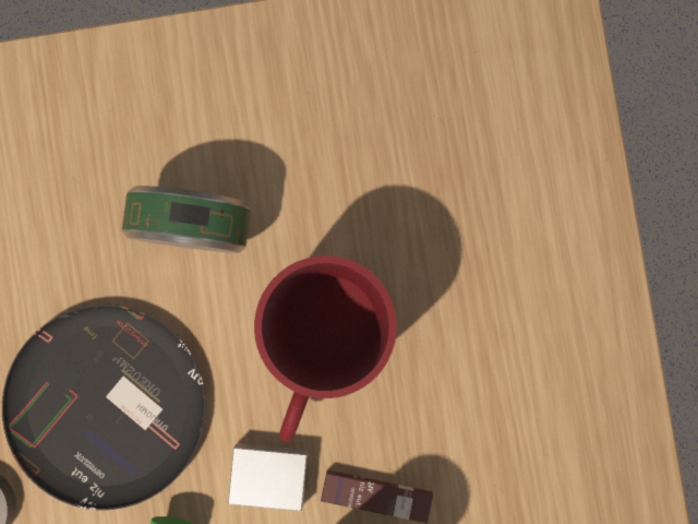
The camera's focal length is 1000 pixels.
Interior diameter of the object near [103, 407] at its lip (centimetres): 14.3
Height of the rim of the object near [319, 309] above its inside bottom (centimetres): 9.7
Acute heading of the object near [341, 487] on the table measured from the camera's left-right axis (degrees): 12
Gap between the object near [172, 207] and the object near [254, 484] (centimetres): 13.6
